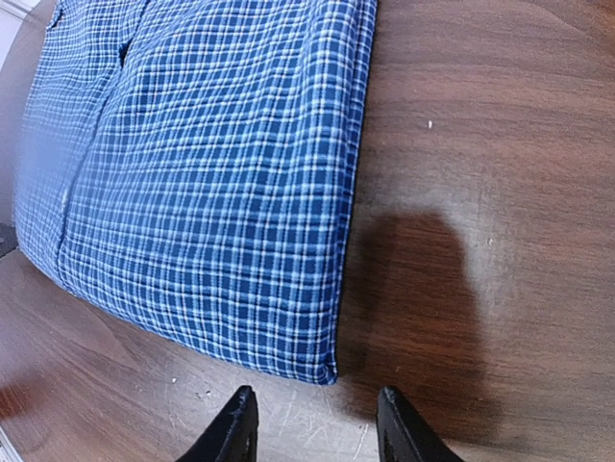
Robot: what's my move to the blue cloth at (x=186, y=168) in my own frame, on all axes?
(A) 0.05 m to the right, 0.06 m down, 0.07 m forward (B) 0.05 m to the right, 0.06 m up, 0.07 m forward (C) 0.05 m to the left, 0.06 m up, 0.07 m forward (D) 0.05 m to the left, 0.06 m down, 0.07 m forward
C
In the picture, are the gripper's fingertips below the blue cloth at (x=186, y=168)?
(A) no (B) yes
B
